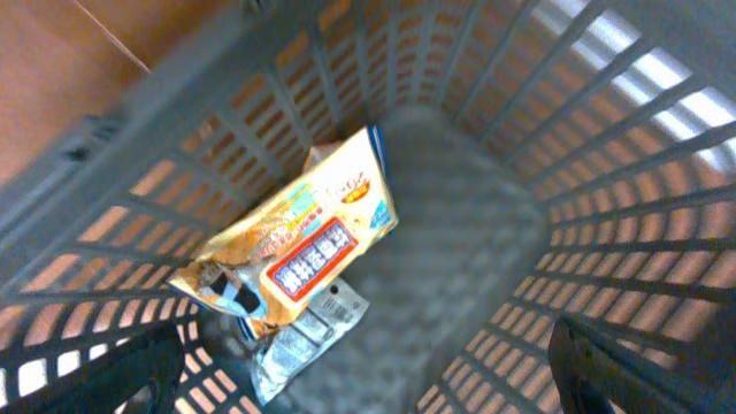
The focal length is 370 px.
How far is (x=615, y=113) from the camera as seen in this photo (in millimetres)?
260

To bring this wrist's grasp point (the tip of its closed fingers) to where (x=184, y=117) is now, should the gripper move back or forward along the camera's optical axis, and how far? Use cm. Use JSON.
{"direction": "forward", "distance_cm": 10.1}

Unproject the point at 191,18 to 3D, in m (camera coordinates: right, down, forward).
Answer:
(-0.151, -0.161, 0.315)

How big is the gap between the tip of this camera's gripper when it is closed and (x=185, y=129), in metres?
0.164

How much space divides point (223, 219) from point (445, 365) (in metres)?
0.258

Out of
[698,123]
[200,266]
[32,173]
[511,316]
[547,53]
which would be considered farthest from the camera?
[511,316]

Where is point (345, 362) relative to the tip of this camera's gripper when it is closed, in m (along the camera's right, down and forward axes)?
(-0.024, 0.127, 0.292)

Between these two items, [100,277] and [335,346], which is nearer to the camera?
[100,277]

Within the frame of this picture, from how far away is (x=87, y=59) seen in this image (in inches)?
11.08

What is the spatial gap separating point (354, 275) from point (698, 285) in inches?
11.00

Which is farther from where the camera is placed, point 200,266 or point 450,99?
point 450,99

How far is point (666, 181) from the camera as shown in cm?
26.2

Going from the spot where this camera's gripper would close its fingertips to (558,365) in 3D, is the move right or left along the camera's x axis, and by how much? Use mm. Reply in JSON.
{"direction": "right", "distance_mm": 48}

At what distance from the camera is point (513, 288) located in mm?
390

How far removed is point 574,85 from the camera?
0.880 ft

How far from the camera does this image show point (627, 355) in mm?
71

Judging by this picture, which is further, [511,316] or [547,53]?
[511,316]

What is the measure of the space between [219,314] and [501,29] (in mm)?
375

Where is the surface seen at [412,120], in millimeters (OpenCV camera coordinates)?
(49, -100, 428)

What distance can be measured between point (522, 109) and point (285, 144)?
20.7cm

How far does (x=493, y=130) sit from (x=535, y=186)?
7.9cm

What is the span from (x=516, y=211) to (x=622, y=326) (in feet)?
0.638

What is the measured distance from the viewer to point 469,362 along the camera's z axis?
1.140 feet

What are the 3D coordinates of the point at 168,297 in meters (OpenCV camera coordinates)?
(-0.175, 0.078, 0.323)

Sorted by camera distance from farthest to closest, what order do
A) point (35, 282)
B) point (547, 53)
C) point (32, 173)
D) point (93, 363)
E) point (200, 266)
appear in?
1. point (200, 266)
2. point (547, 53)
3. point (35, 282)
4. point (32, 173)
5. point (93, 363)

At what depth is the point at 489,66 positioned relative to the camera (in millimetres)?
318

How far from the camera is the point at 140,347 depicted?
7.8 centimetres
